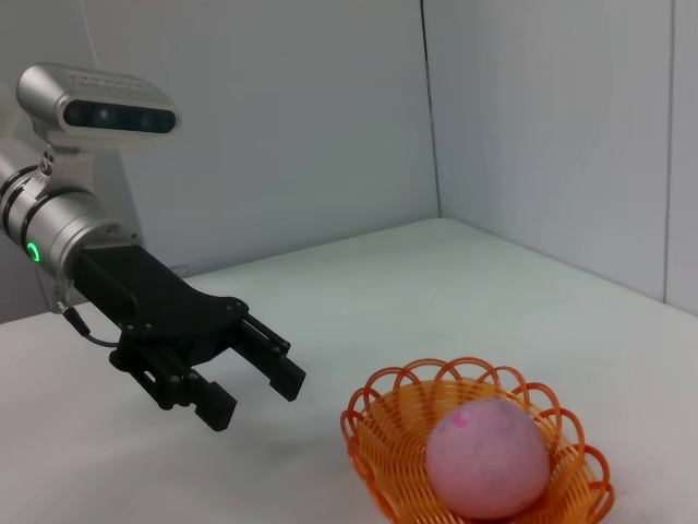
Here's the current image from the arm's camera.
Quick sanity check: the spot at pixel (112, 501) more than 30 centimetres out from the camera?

Yes

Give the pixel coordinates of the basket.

(382, 431)

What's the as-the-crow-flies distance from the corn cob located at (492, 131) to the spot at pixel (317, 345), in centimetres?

No corn cob visible

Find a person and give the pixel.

Not in frame

